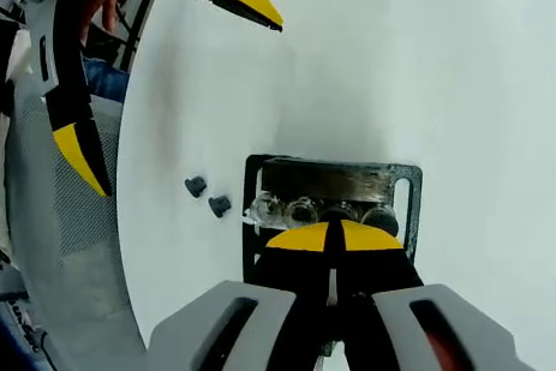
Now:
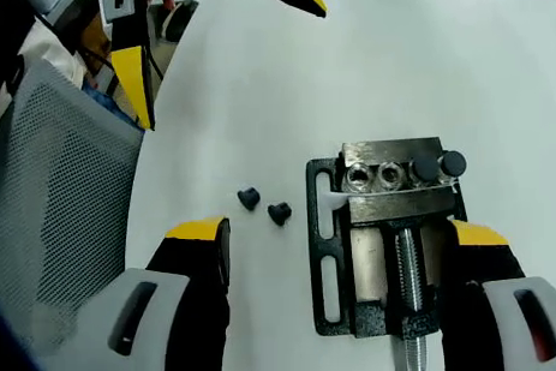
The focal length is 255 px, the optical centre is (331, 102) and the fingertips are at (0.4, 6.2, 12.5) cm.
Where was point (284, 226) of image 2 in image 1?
[221, 218]
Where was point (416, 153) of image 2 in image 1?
[349, 186]
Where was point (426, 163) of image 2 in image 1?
[347, 212]
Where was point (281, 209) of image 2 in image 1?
[218, 203]
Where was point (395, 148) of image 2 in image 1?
[325, 176]
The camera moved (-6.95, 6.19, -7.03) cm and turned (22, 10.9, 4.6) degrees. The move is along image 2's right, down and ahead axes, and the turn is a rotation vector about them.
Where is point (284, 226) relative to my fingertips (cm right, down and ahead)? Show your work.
Same point in image 1: (221, 218)
Lens distortion: too large to triangulate
Depth by eye ≈ 18.7 cm
Right of the camera ≈ -3.8 cm
Down from the camera ≈ 10.1 cm
Offset = (right, down, depth) − fingertips = (-3.8, 10.1, 18.7) − (0.4, 6.2, 12.5) = (-4.2, 3.9, 6.2) cm
Between the fingers? no
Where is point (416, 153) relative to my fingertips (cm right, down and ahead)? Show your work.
Same point in image 1: (349, 186)
Lens distortion: small
With the camera's turn undone = (349, 186) rotated by (-22, -10.9, -4.6) degrees = (311, 318)
Shift in y = 318 − 153 = 165 px
Pixels from centre = 318 − 102 = 216 px
Depth = (focal length × move down − pixels from centre × move ahead) / shift = (255 × 6.19 − 216 × (-7.03)) / 165 = (1578.45 − (-1518.48)) / 165 = 3096.93 / 165 = 18.8 cm
Right of the camera ≈ 6.6 cm
Down from the camera ≈ 4.0 cm
Offset = (right, down, depth) − fingertips = (6.6, 4.0, 18.8) − (0.4, 6.2, 12.5) = (6.2, -2.2, 6.3) cm
Between the fingers? no
